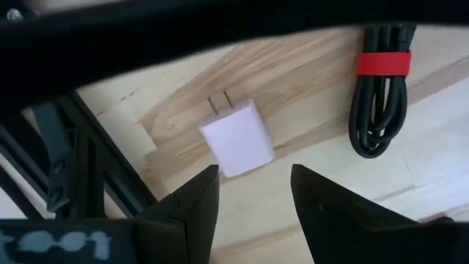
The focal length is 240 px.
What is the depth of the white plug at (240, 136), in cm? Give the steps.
Physical span ≈ 4.3 cm
Edge pixels: (211, 150), (264, 126)
Span in pixels = sqrt((264 - 211)^2 + (150 - 126)^2) = 58 px
Depth = focal length * physical span / span in pixels = 240 * 4.3 / 58 = 17.8 cm
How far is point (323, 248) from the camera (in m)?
0.08
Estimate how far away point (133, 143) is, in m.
0.20
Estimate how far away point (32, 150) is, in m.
0.20
